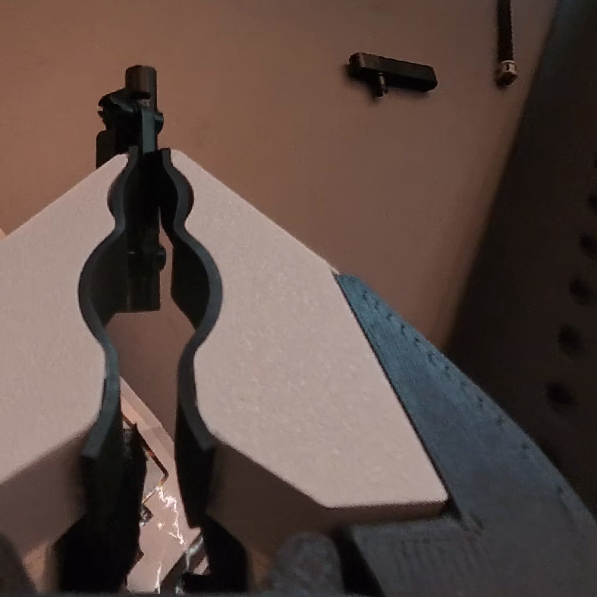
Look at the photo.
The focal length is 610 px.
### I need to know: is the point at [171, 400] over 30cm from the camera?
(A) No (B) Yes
(A)

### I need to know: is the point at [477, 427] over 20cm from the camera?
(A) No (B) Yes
(A)

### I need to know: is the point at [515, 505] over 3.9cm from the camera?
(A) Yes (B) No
(A)

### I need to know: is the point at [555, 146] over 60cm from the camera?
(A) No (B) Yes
(A)

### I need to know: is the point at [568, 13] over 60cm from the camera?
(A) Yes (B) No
(B)

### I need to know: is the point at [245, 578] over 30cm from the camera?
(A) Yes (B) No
(B)

